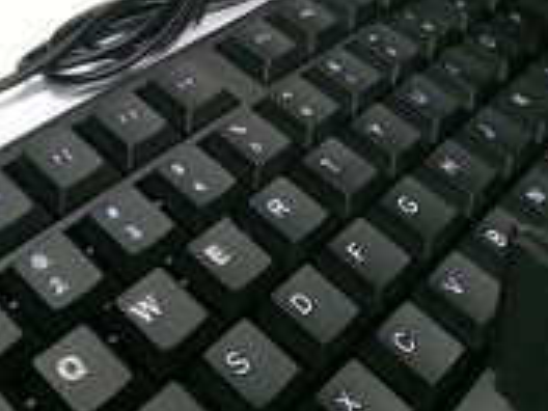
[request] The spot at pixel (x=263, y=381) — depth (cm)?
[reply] 12.3 cm
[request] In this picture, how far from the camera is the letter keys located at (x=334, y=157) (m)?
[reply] 0.162 m
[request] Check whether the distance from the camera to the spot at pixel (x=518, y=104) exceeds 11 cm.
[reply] yes
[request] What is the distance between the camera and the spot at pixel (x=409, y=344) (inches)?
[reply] 5.4 in
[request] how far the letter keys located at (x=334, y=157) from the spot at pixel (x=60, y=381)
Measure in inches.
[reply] 3.2 in
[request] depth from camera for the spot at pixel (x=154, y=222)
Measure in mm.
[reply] 139 mm
